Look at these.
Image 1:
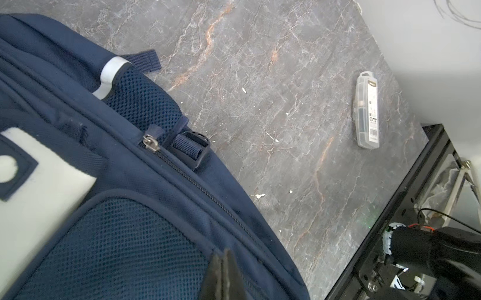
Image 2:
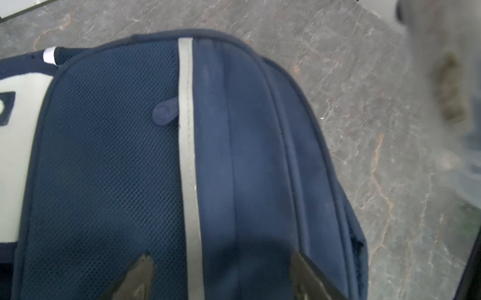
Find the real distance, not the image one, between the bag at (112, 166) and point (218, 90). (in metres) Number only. 0.081
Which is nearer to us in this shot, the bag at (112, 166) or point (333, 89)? bag at (112, 166)
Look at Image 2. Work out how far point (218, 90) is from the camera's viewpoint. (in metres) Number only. 0.128
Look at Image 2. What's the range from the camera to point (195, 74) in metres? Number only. 0.129
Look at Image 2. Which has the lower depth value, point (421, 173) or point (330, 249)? point (330, 249)
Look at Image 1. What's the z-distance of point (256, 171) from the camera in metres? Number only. 0.298
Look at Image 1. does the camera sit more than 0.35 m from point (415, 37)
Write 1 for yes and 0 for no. 1
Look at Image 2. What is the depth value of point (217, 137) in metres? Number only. 0.120
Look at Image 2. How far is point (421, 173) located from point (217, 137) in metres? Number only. 0.354
